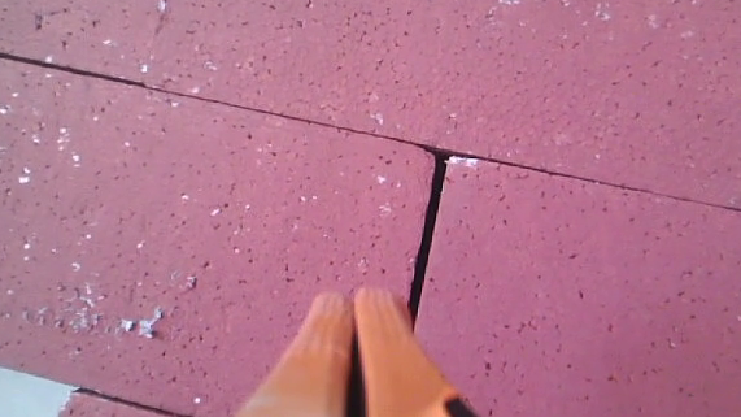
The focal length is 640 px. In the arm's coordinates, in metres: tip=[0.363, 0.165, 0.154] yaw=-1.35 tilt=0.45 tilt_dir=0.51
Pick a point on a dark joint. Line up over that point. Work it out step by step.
Dark joint: at (427, 222)
Spot straight below the gripper: (395, 277)
Error right in the picture: about 0.011 m
Error up in the picture: about 0.021 m
Picture right, in the arm's axes = (cos(yaw), sin(yaw)) = (cos(-1.35), sin(-1.35)) = (0.219, -0.976)
Picture up, in the arm's axes = (-sin(yaw), cos(yaw)) = (0.976, 0.219)
Move = error right * picture right + error up * picture up = 0.011 * (0.219, -0.976) + 0.021 * (0.976, 0.219) = (0.023, -0.006) m
Goal = tip + move = (0.363, 0.165) + (0.023, -0.006) = (0.386, 0.159) m
Distance to move = sqrt(0.023^2 + (-0.006)^2) = 0.024 m
Lined up before moving (within 0.02 m)? 0.024 >= 0.02, so no
